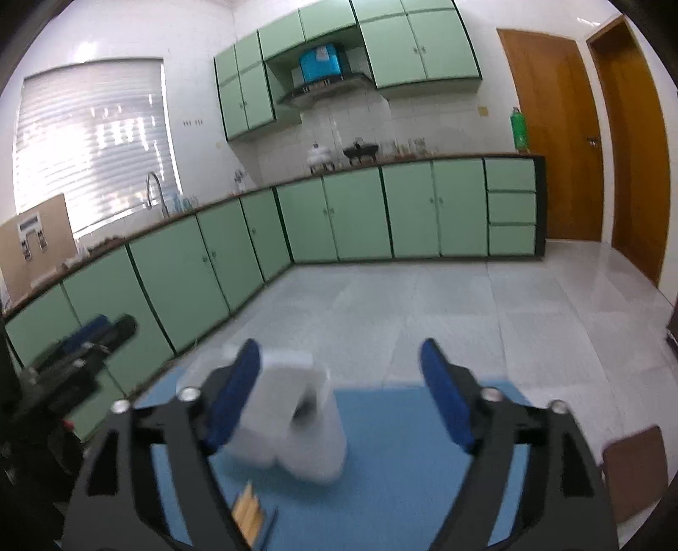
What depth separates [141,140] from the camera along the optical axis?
1.375 m

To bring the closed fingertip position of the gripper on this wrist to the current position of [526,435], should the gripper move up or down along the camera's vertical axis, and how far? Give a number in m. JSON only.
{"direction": "down", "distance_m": 0.020}

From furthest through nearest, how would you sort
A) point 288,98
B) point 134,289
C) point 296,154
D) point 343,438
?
point 296,154
point 288,98
point 134,289
point 343,438

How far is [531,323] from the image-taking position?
1.016 meters

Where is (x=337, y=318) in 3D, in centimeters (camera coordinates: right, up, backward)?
(-1.8, -22.7, -146.1)

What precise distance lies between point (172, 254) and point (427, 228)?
1675 millimetres

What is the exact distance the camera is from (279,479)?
21.2 centimetres

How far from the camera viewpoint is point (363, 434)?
0.841ft

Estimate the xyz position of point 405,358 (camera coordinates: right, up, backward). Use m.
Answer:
(0.274, -0.346, -1.054)

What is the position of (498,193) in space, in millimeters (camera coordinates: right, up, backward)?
(1056, 566, -1451)

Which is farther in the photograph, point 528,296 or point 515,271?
point 515,271

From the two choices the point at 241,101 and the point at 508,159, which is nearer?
the point at 508,159

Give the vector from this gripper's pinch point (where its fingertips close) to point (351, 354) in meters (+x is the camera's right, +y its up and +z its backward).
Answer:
(0.048, -0.315, -1.024)

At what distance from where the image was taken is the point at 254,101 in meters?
1.875

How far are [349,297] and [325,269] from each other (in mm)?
587

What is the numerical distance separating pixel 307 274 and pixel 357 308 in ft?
2.549

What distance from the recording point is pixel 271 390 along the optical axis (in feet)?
0.678

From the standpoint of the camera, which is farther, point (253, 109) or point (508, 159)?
point (253, 109)

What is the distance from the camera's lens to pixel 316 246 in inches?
87.11

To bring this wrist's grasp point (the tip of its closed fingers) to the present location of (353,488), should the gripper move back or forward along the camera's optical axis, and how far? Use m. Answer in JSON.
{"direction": "forward", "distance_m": 0.066}

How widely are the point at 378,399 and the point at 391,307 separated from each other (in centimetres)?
117.4

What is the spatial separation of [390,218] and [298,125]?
4.639ft

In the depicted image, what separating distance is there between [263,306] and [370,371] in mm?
1012

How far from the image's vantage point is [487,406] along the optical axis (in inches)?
2.90

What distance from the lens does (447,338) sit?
1.111 metres

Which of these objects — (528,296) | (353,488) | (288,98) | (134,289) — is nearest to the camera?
(353,488)

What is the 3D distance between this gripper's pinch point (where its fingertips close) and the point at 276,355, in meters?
0.128
